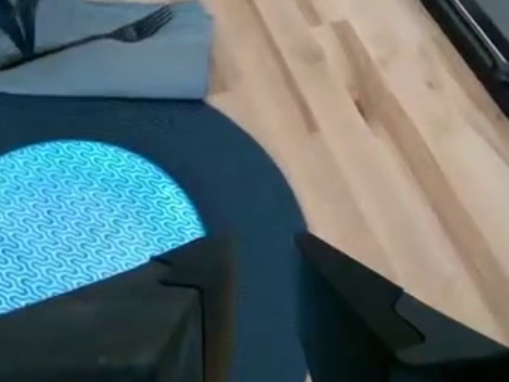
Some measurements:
**Question:** Measure how far the fork seen at (104, 36) is from the gripper's fingertips. [metres] Just the number.
**Answer:** 0.409

